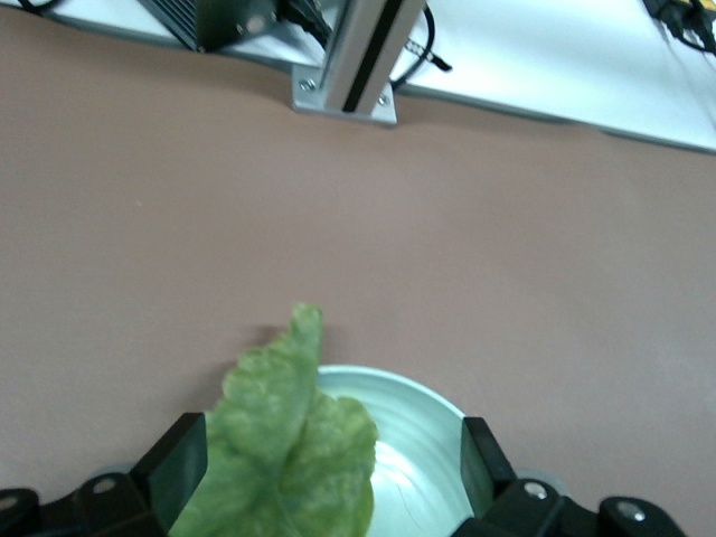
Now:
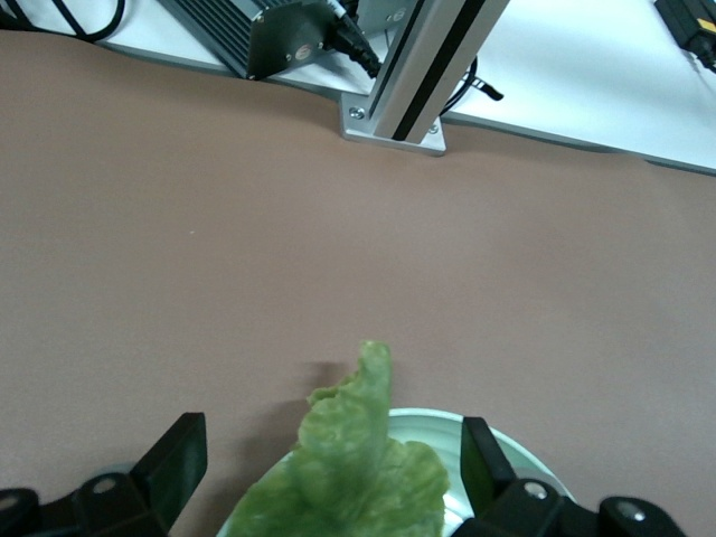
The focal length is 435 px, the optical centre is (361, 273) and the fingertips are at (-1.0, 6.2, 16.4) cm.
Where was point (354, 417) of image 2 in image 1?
[280, 373]
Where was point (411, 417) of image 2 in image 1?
[344, 375]
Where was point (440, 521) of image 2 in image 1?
[370, 469]
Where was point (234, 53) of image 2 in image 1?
[182, 24]
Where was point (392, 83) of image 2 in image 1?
[337, 56]
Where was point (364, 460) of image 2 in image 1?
[289, 410]
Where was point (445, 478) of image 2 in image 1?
[374, 430]
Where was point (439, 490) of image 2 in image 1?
[368, 441]
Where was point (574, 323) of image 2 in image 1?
[516, 290]
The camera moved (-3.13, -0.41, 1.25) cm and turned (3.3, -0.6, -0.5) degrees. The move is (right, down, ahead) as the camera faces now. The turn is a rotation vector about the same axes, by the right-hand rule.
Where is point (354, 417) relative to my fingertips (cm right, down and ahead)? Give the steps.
Match in image 1: (280, 373)
Lens distortion: small
With the camera's turn undone = (280, 373) rotated by (-3.3, 0.6, 0.5) degrees = (283, 399)
Shift in x = 283 - 354 = -71 px
Pixels from centre = 283 - 361 = -78 px
Depth = (focal length × move right - pixels from centre × move ahead) / shift = (435 × (-3.13) - (-78) × 1.25) / (-71) = (-1361.55 - (-97.5)) / (-71) = -1264.05 / (-71) = 17.8 cm
Right of the camera = (x - centre x) × depth / focal length = (354 - 361) × 17.8 / 435 = -0.3 cm
Down from the camera = (y - centre y) × depth / focal length = (417 - 273) × 17.8 / 435 = 5.9 cm
From the fingertips = (right, down, depth) - fingertips = (-0.3, 5.9, 17.8) - (-1.0, 6.2, 16.4) = (0.7, -0.3, 1.4) cm
Would the fingertips close on that exact spot? maybe
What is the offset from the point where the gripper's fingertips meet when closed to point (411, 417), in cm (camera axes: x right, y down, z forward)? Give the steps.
Match in image 1: (344, 375)
Lens distortion: small
With the camera's turn undone = (344, 375) rotated by (-3.3, 0.6, 0.5) degrees = (347, 402)
Shift in x = 347 - 411 = -64 px
Pixels from centre = 347 - 361 = -14 px
Depth = (focal length × move right - pixels from centre × move ahead) / shift = (435 × (-3.13) - (-14) × 1.25) / (-64) = (-1361.55 - (-17.5)) / (-64) = -1344.05 / (-64) = 21.0 cm
Right of the camera = (x - centre x) × depth / focal length = (411 - 361) × 21.0 / 435 = 2.4 cm
Down from the camera = (y - centre y) × depth / focal length = (417 - 273) × 21.0 / 435 = 7.0 cm
From the fingertips = (right, down, depth) - fingertips = (2.4, 7.0, 21.0) - (-1.0, 6.2, 16.4) = (3.4, 0.8, 4.6) cm
Would the fingertips close on that exact spot? no
